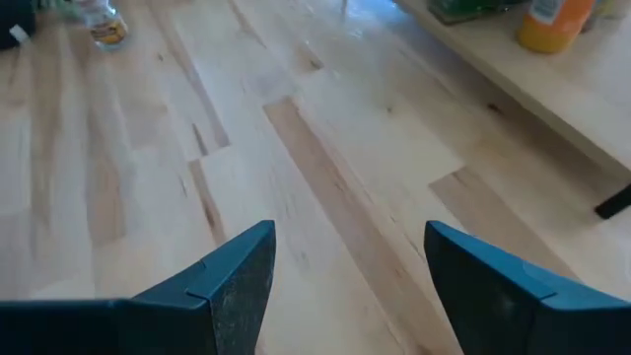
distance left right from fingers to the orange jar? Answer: right 0.184 m
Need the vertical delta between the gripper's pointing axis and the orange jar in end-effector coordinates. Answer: up 0.088 m
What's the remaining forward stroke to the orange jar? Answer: 0.200 m
